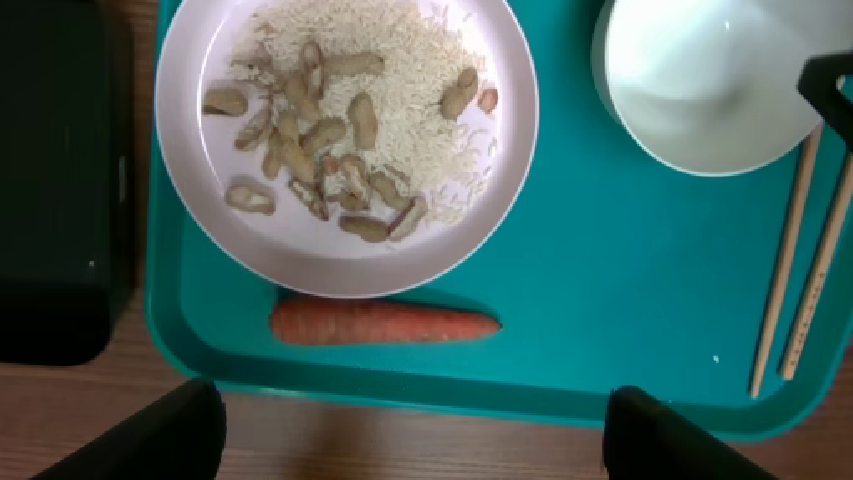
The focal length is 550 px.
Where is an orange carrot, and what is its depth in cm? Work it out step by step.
Pixel: (311, 321)
Opposite edges: (271, 320), (494, 320)
Size in pixels = 494 − 271 = 223 px
Actual size ≈ 12.4 cm
Distance from the camera = focal length × actual size ÷ size in pixels = 550 × 12.4 ÷ 223 = 30.6 cm
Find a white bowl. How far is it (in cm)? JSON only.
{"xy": [736, 2], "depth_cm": 27.6}
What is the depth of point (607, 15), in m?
0.258
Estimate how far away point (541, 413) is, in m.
0.334
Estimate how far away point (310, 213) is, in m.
0.291
